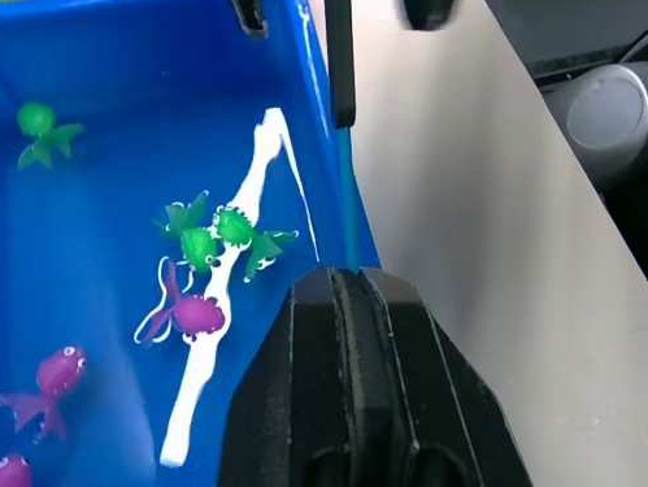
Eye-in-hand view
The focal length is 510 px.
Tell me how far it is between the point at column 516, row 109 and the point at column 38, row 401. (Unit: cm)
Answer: 28.6 cm
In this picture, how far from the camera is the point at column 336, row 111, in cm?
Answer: 9.6 cm
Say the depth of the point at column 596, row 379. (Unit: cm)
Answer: 22.6 cm
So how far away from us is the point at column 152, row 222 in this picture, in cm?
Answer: 23.4 cm
